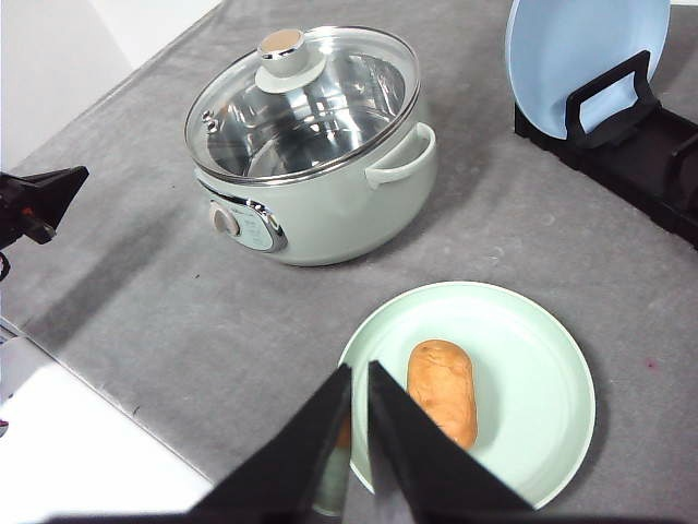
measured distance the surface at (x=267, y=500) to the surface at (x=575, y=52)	561 millimeters.
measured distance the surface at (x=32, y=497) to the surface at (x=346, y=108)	496 millimeters.
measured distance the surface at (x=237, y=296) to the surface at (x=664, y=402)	399 millimeters.
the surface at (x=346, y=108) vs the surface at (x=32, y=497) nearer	The surface at (x=32, y=497).
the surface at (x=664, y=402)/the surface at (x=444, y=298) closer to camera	The surface at (x=664, y=402).
